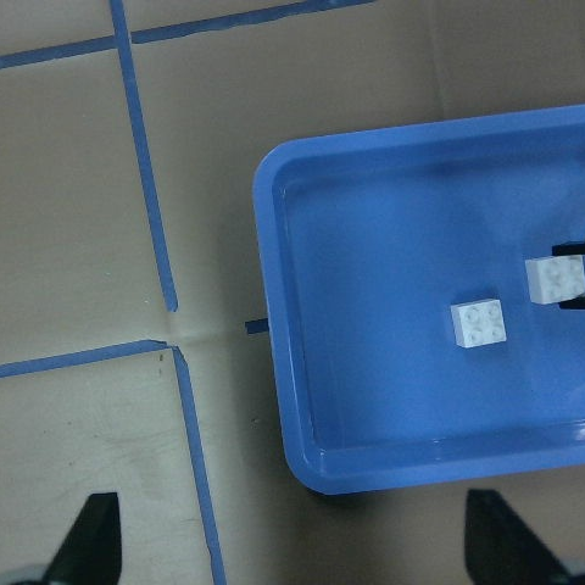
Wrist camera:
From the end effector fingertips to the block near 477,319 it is 0.31 m.
